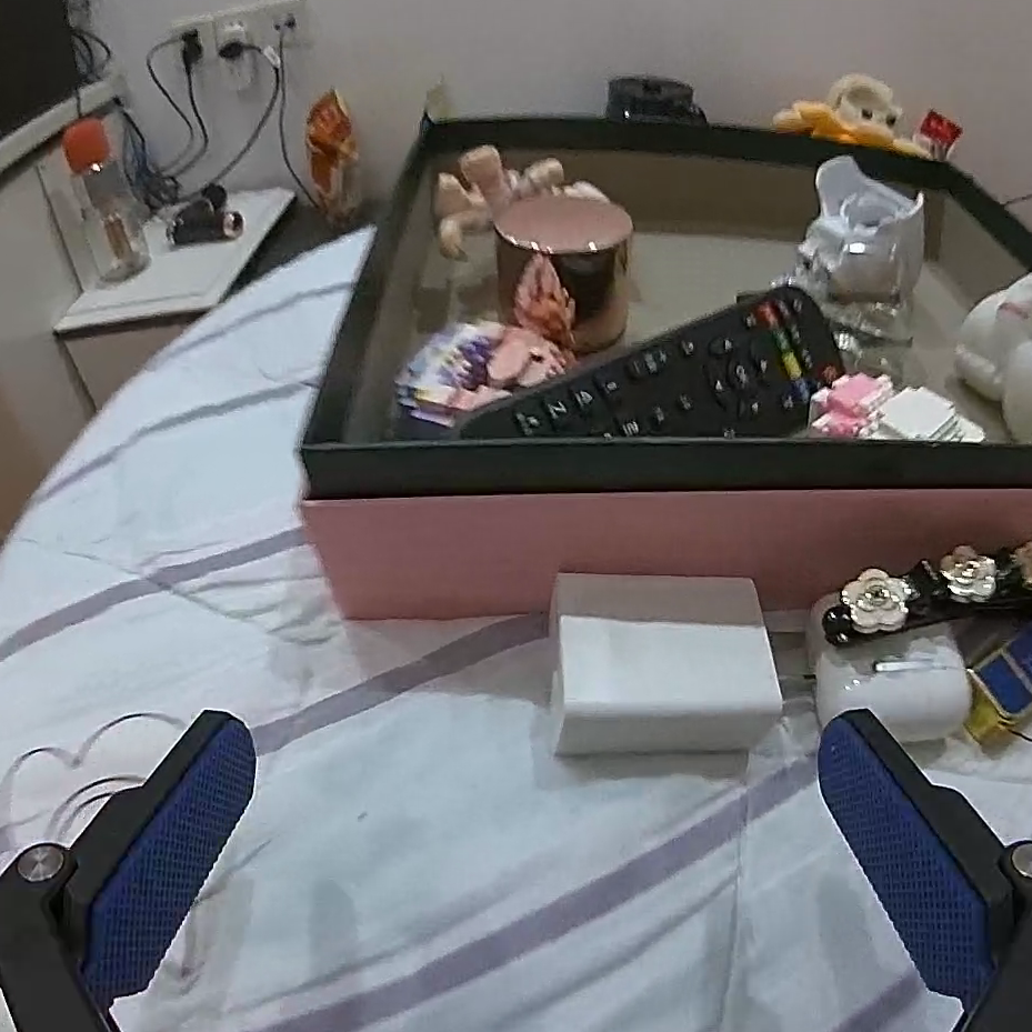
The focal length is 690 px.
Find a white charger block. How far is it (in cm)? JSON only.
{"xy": [667, 662], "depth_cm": 14.4}
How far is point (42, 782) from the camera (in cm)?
13.4
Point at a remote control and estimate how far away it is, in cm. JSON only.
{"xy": [747, 367], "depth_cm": 20.4}
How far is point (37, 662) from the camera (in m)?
0.157
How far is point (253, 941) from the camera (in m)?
0.116
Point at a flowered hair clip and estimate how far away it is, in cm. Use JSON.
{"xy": [1005, 582], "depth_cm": 14.6}
